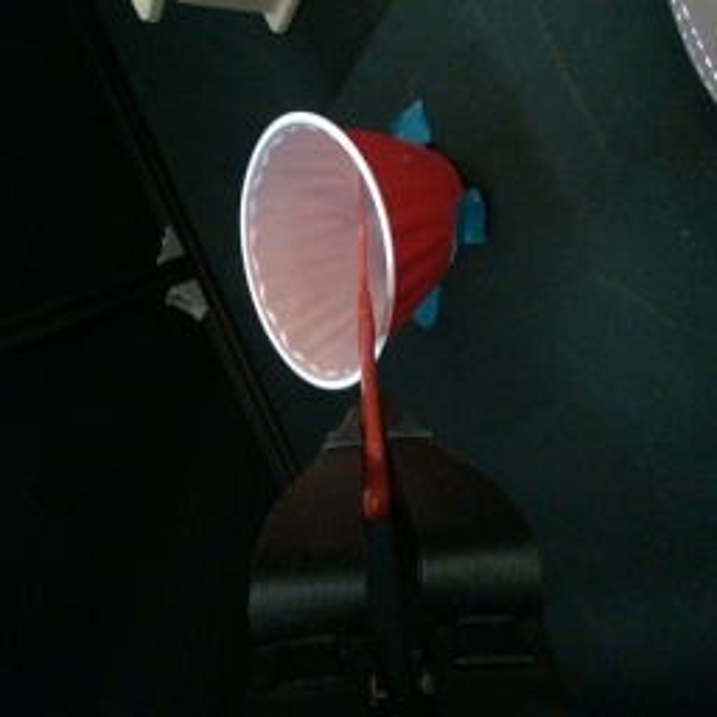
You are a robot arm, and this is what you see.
**the depth at the spot at (247, 407)?
A) 303 mm B) 624 mm C) 435 mm**
C

**Depth of the spot at (508, 169) from the viewer?
A) 150 mm B) 628 mm C) 242 mm D) 390 mm**
C

**Using depth, how far is the spot at (508, 169) from the spot at (247, 407)?
A) 532 mm B) 295 mm C) 960 mm**
B

